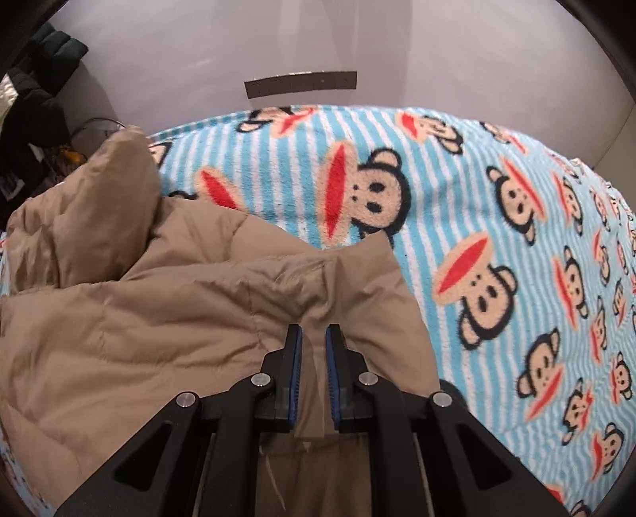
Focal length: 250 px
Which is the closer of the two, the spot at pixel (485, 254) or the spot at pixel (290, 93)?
the spot at pixel (485, 254)
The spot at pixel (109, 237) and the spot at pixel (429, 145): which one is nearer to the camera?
the spot at pixel (109, 237)
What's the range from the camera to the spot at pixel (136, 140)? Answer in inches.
about 4.5 in
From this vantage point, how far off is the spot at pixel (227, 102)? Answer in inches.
about 29.0 in
